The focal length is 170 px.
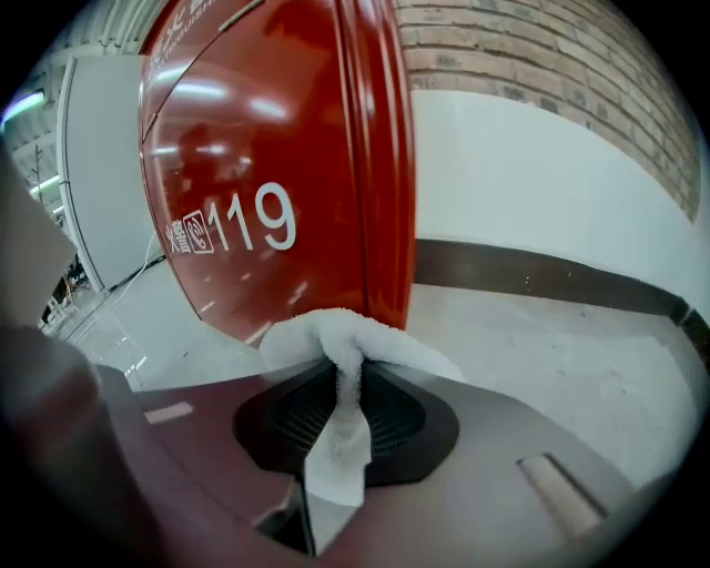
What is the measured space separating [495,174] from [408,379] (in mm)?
317

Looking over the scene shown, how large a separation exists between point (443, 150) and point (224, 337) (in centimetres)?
45.1

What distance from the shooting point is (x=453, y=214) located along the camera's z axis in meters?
0.242

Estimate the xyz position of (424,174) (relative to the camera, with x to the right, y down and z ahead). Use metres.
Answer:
(0.118, -0.168, 0.235)

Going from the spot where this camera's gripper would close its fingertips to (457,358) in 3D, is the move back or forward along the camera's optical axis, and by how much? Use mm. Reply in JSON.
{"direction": "forward", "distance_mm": 82}

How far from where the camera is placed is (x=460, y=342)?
20.3cm

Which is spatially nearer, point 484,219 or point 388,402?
point 388,402

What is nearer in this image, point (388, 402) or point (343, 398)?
point (388, 402)

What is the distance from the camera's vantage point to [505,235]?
0.718 ft

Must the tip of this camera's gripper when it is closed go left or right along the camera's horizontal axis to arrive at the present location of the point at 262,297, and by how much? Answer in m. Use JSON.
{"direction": "left", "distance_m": 0.060}

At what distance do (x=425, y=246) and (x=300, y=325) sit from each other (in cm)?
25.2

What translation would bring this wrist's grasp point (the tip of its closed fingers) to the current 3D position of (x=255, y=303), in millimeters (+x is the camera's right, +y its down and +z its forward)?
(-70, -33, 17)

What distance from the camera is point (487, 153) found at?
185 millimetres

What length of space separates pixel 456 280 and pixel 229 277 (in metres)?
0.339

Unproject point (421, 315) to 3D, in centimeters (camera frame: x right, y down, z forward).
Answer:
(11.2, 6.0, 25.6)

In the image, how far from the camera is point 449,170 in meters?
0.218

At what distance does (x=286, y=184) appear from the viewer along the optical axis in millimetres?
69

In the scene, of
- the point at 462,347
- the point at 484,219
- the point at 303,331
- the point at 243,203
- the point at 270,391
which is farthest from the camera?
the point at 484,219

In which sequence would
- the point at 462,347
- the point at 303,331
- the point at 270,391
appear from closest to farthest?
the point at 270,391, the point at 303,331, the point at 462,347

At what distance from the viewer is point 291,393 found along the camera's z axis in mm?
61

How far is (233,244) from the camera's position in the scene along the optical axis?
0.328ft

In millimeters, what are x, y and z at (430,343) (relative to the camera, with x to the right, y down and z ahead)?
(112, 92, 215)

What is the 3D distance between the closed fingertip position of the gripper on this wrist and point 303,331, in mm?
32

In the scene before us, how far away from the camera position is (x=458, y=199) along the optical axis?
229 millimetres

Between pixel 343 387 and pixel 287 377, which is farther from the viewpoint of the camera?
pixel 343 387

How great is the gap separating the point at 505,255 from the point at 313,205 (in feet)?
1.069

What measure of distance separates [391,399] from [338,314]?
0.194 ft
